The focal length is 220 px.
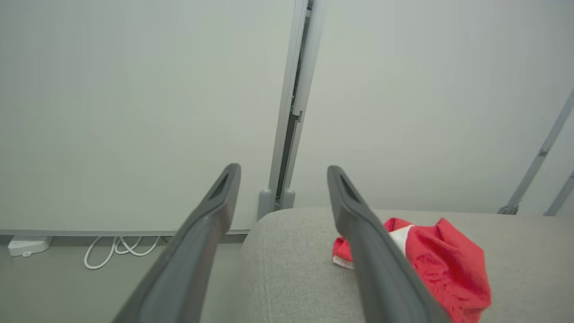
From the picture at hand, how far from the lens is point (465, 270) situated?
21.2 cm

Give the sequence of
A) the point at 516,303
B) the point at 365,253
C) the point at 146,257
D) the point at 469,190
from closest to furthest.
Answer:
the point at 365,253 < the point at 516,303 < the point at 146,257 < the point at 469,190

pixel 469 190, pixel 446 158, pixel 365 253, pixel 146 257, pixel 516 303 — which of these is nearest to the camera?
pixel 365 253

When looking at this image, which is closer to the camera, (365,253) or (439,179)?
(365,253)

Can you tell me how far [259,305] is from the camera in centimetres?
27.2

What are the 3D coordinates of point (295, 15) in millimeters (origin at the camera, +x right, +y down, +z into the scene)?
(24, -345, 516)

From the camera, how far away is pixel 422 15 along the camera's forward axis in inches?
22.51

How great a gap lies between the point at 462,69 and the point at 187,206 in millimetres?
949

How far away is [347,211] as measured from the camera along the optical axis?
3.12 inches

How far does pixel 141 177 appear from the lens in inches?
23.39

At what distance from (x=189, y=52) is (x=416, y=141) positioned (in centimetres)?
73.4

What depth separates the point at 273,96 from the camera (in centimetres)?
58.3

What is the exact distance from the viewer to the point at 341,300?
259 millimetres

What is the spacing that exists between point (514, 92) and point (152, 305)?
113.5 centimetres

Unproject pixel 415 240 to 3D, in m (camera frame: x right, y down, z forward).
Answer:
(0.139, 0.087, 0.233)

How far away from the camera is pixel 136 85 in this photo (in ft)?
1.651

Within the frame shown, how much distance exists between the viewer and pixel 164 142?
0.570 meters

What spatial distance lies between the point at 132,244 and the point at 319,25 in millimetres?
857

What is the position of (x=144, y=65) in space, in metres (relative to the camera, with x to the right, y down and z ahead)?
(-0.322, -0.215, 0.491)

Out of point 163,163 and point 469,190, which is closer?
point 163,163

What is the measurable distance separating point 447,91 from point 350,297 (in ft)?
2.368

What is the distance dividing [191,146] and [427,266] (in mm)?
563

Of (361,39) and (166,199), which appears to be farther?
(166,199)
